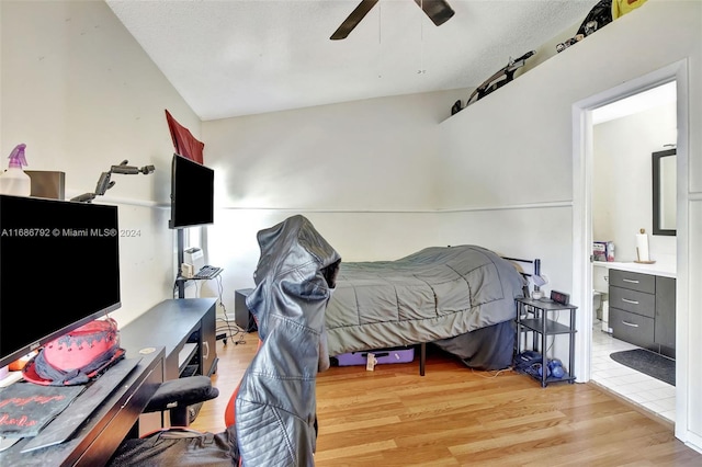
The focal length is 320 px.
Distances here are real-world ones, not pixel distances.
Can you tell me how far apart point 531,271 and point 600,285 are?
1460 mm

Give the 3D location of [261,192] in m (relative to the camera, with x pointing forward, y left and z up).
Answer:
(3.98, 1.11, 0.51)

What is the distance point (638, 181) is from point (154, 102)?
15.2 ft

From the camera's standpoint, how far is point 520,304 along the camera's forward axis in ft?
8.77

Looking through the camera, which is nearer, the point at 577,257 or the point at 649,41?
the point at 649,41

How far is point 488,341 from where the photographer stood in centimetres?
265

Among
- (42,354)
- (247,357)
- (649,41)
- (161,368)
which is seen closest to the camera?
(42,354)

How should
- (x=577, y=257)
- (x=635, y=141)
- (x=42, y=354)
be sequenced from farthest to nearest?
(x=635, y=141) → (x=577, y=257) → (x=42, y=354)

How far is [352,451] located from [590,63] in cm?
300

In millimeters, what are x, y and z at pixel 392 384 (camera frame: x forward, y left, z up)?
(2447, -314, -1153)

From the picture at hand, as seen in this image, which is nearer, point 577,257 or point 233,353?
point 577,257

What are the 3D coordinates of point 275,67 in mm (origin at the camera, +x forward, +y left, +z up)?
(2809, 659, 1458)

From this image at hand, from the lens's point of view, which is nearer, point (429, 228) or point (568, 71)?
point (568, 71)

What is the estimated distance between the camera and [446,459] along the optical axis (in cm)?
166

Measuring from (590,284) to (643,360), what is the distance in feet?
3.61

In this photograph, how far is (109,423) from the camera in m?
0.79

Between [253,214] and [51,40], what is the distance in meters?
2.70

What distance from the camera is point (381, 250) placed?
14.3 feet

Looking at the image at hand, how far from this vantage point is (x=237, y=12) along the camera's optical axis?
2.00 m

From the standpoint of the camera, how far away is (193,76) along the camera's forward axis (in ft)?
8.82

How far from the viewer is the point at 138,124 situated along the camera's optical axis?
212cm

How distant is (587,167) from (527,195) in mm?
566

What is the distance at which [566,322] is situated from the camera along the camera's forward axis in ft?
8.33
